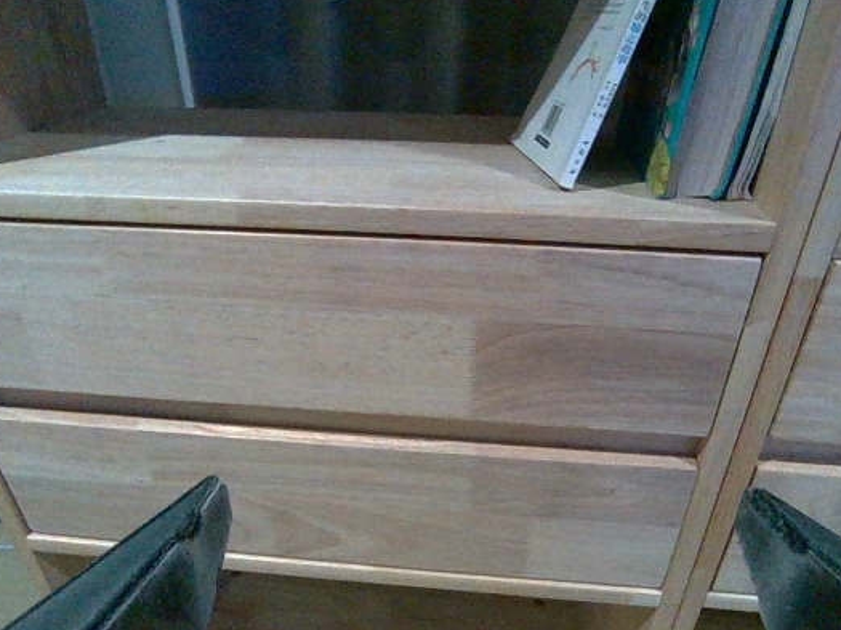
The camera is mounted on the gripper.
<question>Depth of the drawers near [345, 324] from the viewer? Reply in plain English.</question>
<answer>42.0 cm from the camera.</answer>
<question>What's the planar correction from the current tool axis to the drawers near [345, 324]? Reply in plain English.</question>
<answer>Shift 6.0 cm left and 11.4 cm down.</answer>
